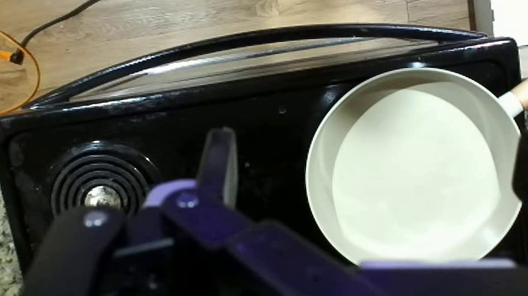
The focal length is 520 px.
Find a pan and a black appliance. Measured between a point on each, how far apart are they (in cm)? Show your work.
Pan: at (411, 198), depth ~ 72.8 cm
Black appliance: at (84, 152), depth ~ 74.2 cm
Gap in the image plane ~ 46.8 cm
Depth gap = 74.2 - 72.8 = 1.4 cm
Distance = sqrt(gap in the image plane**2 + depth gap**2) = sqrt(46.8**2 + 1.4**2) = 46.8 cm
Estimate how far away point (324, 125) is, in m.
0.697
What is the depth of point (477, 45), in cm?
70.8
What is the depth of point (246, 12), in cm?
159.4
